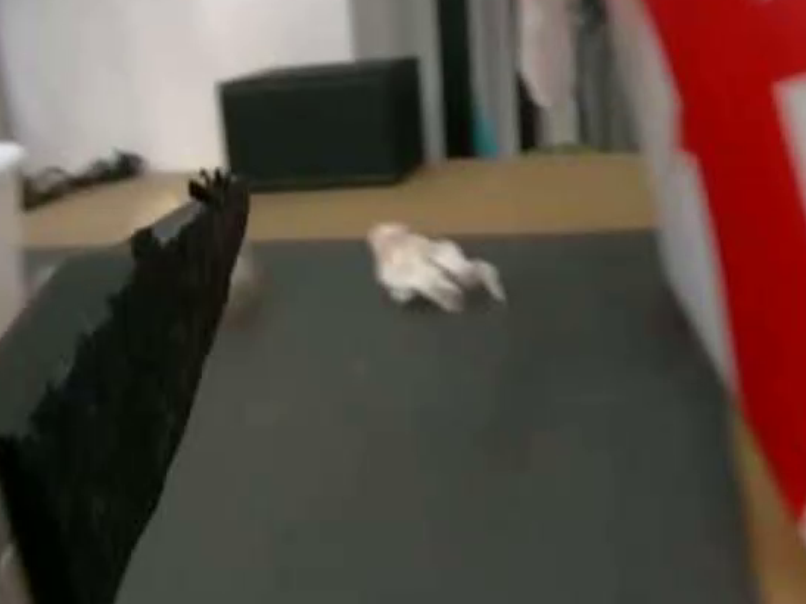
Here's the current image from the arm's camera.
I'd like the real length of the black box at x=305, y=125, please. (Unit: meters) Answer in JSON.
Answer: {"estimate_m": 0.217}
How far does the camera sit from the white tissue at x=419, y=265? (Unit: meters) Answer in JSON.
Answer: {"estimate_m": 0.478}
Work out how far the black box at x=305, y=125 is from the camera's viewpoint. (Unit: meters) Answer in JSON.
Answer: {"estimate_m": 0.769}
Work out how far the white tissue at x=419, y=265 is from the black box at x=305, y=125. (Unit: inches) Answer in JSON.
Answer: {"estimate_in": 13.4}
